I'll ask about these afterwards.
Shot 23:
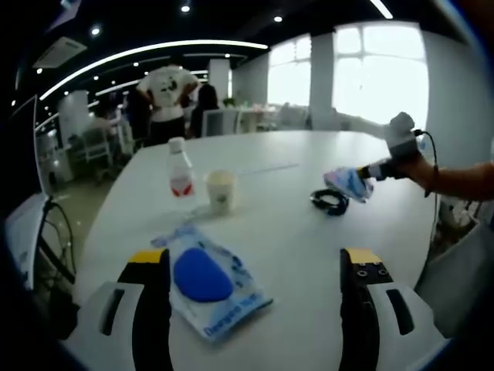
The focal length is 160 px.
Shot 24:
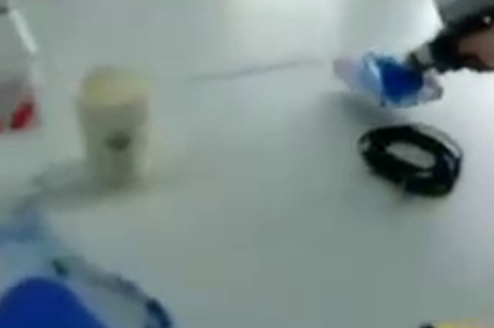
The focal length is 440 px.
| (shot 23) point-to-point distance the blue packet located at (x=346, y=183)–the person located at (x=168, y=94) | 70 inches |
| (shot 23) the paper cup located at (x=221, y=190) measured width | 2 inches |
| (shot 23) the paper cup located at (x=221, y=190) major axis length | 4 inches |
